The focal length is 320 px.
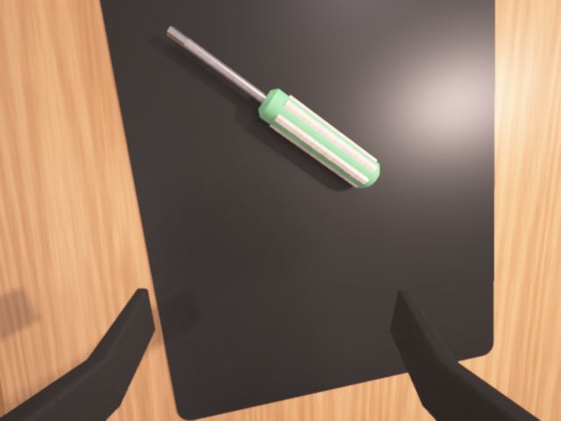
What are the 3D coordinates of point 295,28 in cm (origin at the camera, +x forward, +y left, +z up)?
(17.9, -0.9, 10.1)

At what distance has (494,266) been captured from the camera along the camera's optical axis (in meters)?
0.226

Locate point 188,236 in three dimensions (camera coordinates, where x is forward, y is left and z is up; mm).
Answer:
(187, 54, -15)

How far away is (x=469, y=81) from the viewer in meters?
0.201

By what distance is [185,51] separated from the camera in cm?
17.2

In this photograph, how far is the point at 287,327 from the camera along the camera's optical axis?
0.677 feet

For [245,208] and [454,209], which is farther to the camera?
[454,209]

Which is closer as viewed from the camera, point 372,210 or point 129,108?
point 129,108

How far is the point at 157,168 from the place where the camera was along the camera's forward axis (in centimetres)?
17.9

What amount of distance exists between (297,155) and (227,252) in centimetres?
7.1

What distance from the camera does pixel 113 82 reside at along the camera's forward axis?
17.0 cm

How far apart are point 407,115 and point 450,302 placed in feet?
0.428

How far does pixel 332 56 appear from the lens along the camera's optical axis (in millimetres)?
185

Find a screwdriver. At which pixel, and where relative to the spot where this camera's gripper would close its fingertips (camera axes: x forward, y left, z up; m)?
(297, 124), offset (0.051, -0.011, 0.082)

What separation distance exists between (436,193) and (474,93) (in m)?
0.066

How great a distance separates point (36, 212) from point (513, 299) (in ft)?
1.019

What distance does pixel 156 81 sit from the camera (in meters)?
0.172

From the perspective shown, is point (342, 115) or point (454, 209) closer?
point (342, 115)
